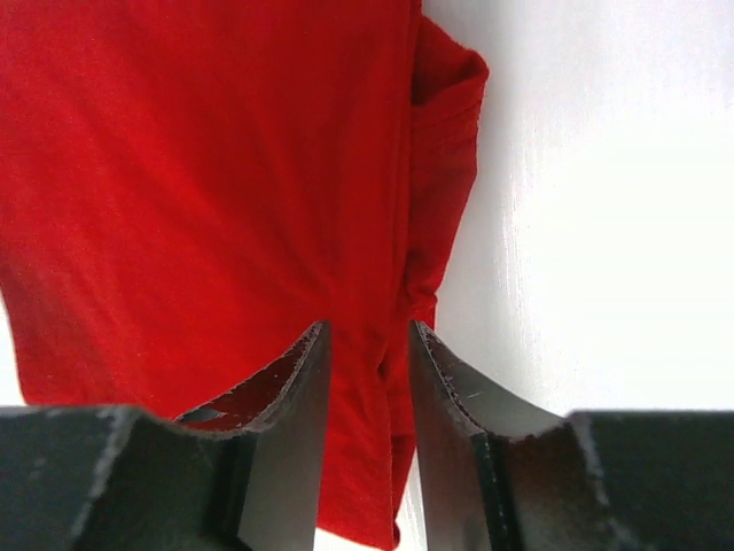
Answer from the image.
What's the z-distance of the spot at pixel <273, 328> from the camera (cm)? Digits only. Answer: 20.7
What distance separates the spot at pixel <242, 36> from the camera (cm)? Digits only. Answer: 16.5
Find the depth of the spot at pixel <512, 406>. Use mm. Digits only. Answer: 79
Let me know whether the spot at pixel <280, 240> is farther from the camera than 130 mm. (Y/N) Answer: Y
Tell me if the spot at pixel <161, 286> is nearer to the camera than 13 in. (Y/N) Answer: Y
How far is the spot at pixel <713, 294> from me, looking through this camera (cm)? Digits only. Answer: 14.7
